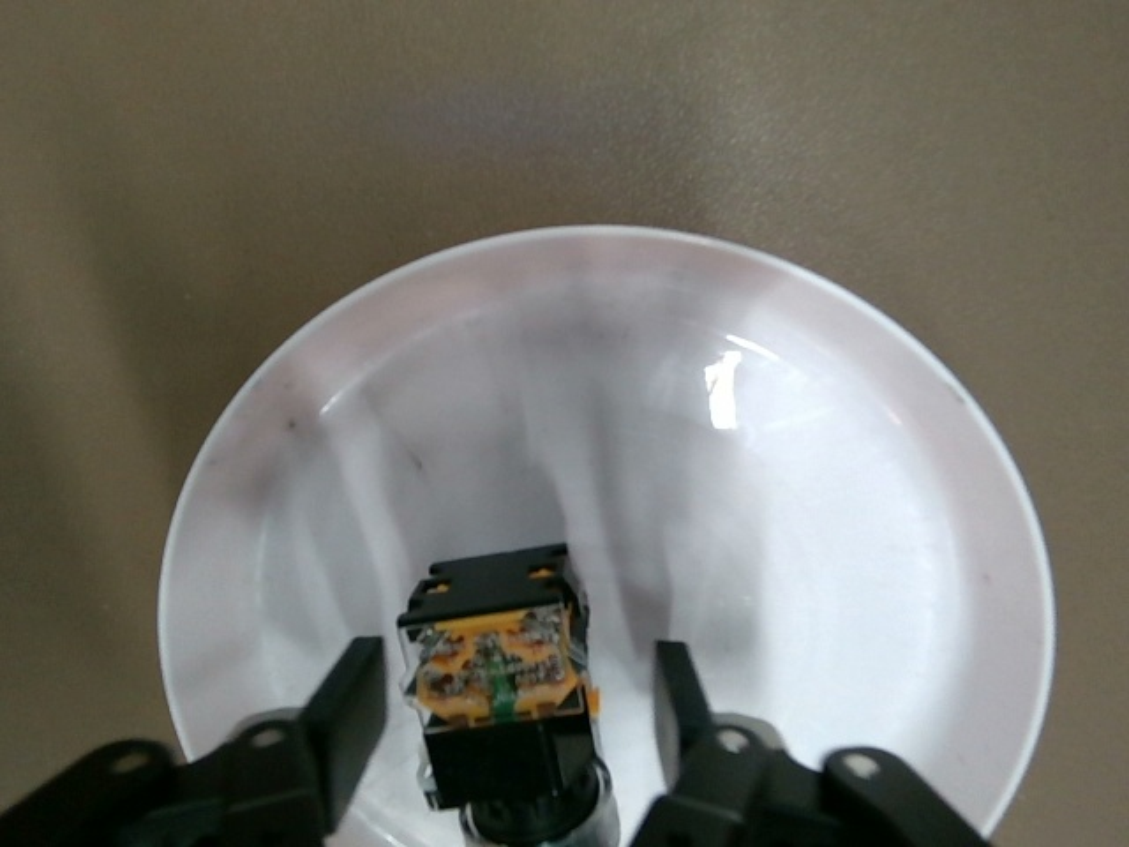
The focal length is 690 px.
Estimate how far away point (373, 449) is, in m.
0.145
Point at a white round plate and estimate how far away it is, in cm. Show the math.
Location: (773, 486)
Opposite edges: (203, 448), (1052, 617)
Apparent size = √((1052 − 203)² + (617 − 448)²) = 866 px
Real size ≈ 17.3 cm
Distance from the camera = focal length × real size / apparent size = 690 × 17.3 / 866 = 13.8 cm
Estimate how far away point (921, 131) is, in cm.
13.2
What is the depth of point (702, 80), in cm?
13.1
